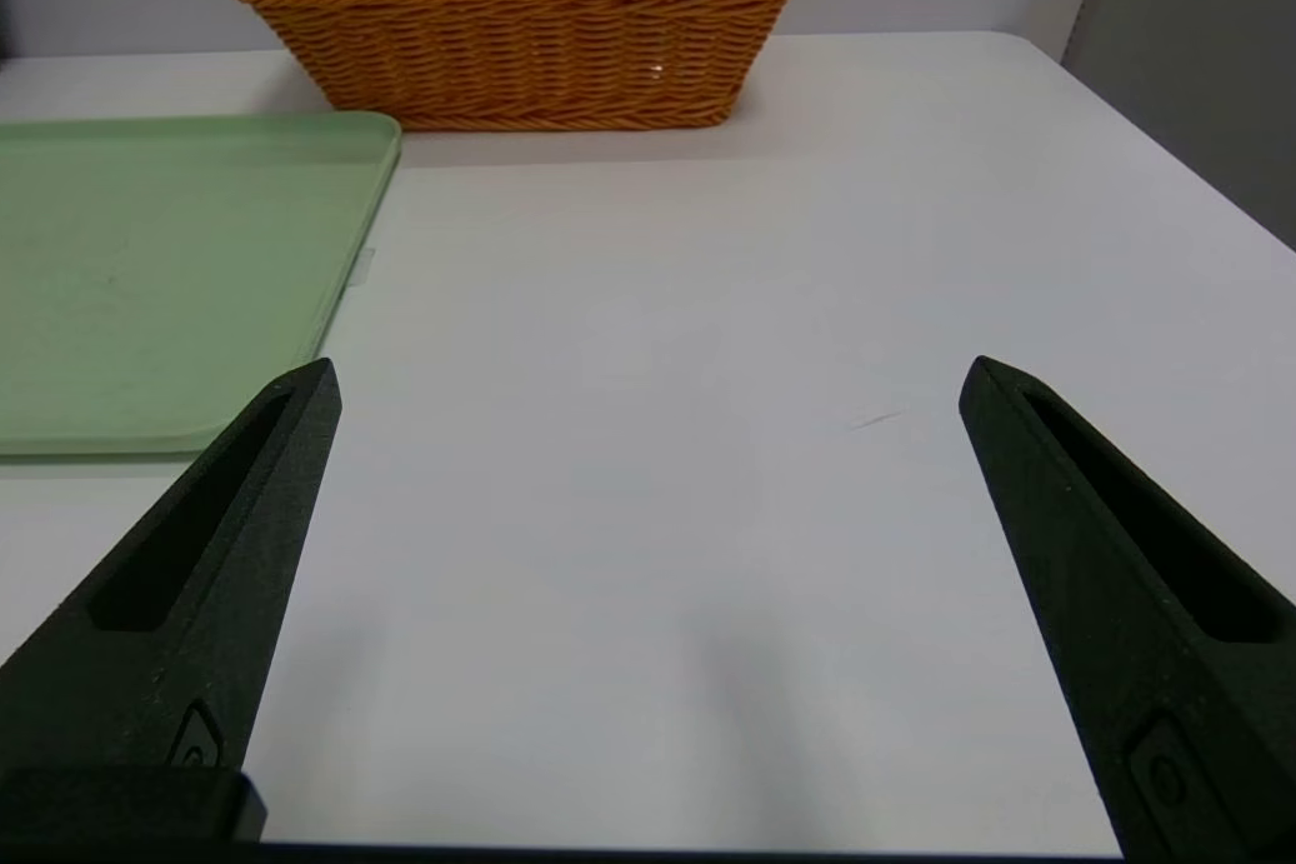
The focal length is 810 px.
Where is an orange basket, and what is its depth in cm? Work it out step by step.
Pixel: (518, 46)
Endpoints: (288, 47), (760, 47)
Size in the image = 760 - 288 = 472 px
Real size ≈ 24.2 cm
Depth = focal length * real size / size in the image = 810 * 24.2 / 472 = 41.5 cm
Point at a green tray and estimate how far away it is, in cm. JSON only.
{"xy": [56, 284], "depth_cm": 34.8}
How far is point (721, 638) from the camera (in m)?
0.211
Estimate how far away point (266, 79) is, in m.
0.533
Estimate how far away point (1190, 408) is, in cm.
27.0
